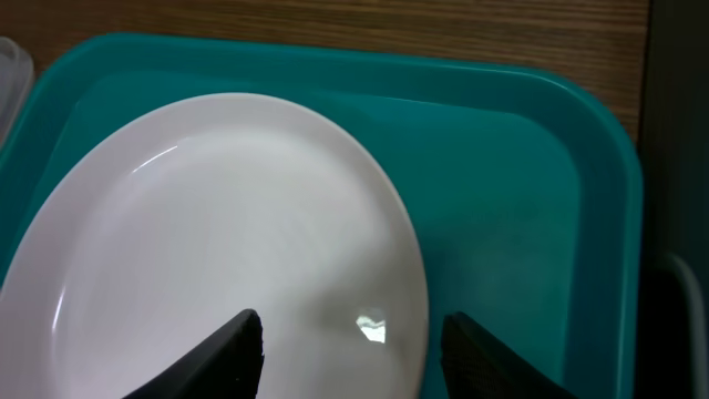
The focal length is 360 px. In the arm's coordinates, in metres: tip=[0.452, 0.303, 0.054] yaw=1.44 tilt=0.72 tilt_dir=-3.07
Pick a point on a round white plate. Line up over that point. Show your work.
Round white plate: pixel (227, 211)
Going straight down, the gripper lands at: (371, 320)
Offset right in the picture ~ -0.068 m
Offset up in the picture ~ 0.048 m
Picture right, in the arm's axes = (cos(yaw), sin(yaw)) = (cos(1.44), sin(1.44)) = (0.130, 0.991)
Picture up, in the arm's axes = (-sin(yaw), cos(yaw)) = (-0.991, 0.130)
Move = offset right * picture right + offset up * picture up = -0.068 * (0.130, 0.991) + 0.048 * (-0.991, 0.130) = (-0.056, -0.061) m
New position = tip + move = (0.452, 0.303) + (-0.056, -0.061) = (0.396, 0.242) m
Distance to move = sqrt((-0.056)**2 + (-0.061)**2) = 0.083 m
Lined up before moving (within 0.02 m)? 0.083 >= 0.02, so no
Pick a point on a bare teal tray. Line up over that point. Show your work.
Bare teal tray: pixel (503, 151)
Going straight down, the gripper lands at: (371, 320)
Offset right in the picture ~ 0.058 m
Offset up in the picture ~ 0.071 m
Picture right, in the arm's axes = (cos(yaw), sin(yaw)) = (cos(1.44), sin(1.44)) = (0.130, 0.991)
Picture up, in the arm's axes = (-sin(yaw), cos(yaw)) = (-0.991, 0.130)
Move = offset right * picture right + offset up * picture up = 0.058 * (0.130, 0.991) + 0.071 * (-0.991, 0.130) = (-0.063, 0.067) m
New position = tip + move = (0.452, 0.303) + (-0.063, 0.067) = (0.389, 0.370) m
Distance to move = sqrt((-0.063)**2 + 0.067**2) = 0.092 m
Lined up before moving (within 0.02 m)? 0.092 >= 0.02, so no
